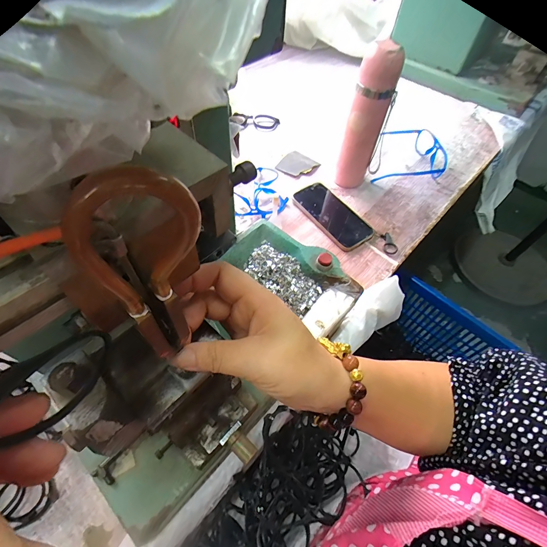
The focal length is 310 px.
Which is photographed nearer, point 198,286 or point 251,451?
point 198,286

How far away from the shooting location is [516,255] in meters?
1.399

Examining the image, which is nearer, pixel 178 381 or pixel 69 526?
pixel 178 381

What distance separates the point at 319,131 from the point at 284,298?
1.342ft

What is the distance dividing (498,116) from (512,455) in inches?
35.22

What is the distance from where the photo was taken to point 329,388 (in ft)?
0.709

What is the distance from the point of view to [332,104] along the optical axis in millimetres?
578

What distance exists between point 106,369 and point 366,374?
0.193m

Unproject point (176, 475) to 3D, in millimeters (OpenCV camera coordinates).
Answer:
(-97, 202, 309)

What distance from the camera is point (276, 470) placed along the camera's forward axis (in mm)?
349

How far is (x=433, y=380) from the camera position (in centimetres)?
27.4

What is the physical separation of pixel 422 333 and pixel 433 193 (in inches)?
22.08

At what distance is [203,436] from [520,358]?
305 mm

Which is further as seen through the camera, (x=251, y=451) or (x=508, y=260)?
(x=508, y=260)

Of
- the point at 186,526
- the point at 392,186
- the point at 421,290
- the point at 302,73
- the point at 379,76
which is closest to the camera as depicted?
the point at 186,526

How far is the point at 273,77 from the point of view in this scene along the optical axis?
1.168 metres

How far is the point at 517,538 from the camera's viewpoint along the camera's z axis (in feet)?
0.571

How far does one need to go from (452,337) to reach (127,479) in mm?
959

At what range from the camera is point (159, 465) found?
1.025 feet

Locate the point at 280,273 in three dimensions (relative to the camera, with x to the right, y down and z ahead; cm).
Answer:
(1.0, 0.0, 42.6)

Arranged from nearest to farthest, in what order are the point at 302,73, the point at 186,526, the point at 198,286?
the point at 198,286
the point at 186,526
the point at 302,73

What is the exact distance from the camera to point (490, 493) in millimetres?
198

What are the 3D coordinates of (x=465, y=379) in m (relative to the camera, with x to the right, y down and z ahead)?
(0.175, 0.096, 0.280)
